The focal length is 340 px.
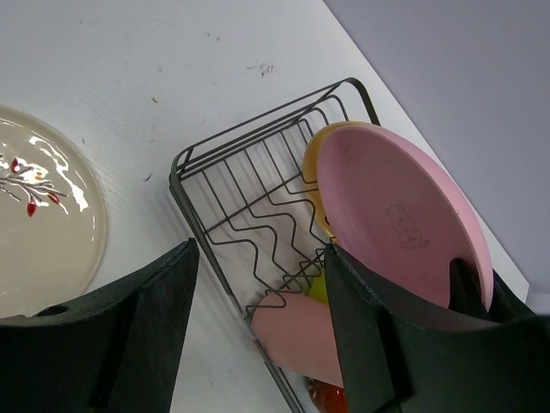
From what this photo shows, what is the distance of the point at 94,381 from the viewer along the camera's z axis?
66 mm

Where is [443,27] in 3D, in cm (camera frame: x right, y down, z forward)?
(23.5, -25.0, 46.1)

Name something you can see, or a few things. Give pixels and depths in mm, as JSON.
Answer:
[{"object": "wavy dividers", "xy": [253, 243], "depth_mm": 420}, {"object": "salmon-pink tumbler", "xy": [302, 330], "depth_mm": 329}, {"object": "lime-green bowl", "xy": [316, 289], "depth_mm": 432}]

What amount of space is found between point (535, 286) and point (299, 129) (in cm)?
79.7

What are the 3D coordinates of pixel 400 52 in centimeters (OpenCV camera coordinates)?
(19.8, -24.3, 51.9)

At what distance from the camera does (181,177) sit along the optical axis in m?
0.376

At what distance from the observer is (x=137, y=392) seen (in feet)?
0.282

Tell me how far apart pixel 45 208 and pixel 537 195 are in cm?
76.0

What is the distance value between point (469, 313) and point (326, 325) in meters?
0.138

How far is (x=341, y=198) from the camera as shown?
0.354 meters

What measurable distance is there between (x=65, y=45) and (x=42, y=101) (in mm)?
61

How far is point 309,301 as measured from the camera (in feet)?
1.196

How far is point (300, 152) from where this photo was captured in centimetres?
46.7

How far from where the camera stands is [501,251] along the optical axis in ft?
2.556

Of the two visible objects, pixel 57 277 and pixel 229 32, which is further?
pixel 229 32

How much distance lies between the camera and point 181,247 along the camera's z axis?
135 millimetres

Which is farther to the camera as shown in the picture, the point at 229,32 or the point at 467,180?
the point at 467,180

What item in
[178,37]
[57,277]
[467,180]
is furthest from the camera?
[467,180]
